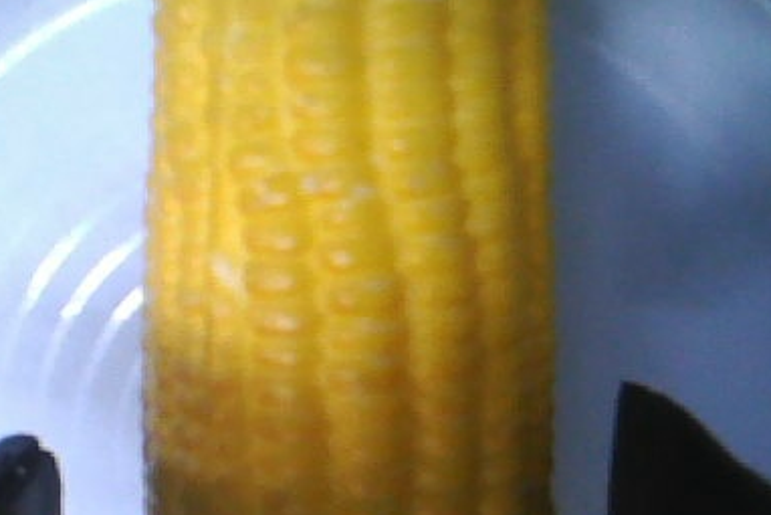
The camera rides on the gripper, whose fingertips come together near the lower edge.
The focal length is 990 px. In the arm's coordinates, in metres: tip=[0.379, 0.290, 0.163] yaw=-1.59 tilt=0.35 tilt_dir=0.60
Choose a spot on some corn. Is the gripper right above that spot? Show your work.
Corn: pixel (350, 291)
Spot straight below the gripper: (347, 502)
Offset right in the image: about 0.004 m
Offset up in the image: about 0.027 m
Image right, in the arm's axes = (cos(yaw), sin(yaw)) = (cos(-1.59), sin(-1.59)) = (-0.019, -1.000)
Image up, in the arm's axes = (-sin(yaw), cos(yaw)) = (1.000, -0.019)
Move = offset right * image right + offset up * image up = 0.004 * (-0.019, -1.000) + 0.027 * (1.000, -0.019) = (0.027, -0.005) m
Target = tip + move = (0.379, 0.290) + (0.027, -0.005) = (0.406, 0.285) m
Length of the move = sqrt(0.027^2 + (-0.005)^2) = 0.027 m
Lined up (within 0.02 m)? 0.027 >= 0.02, so no
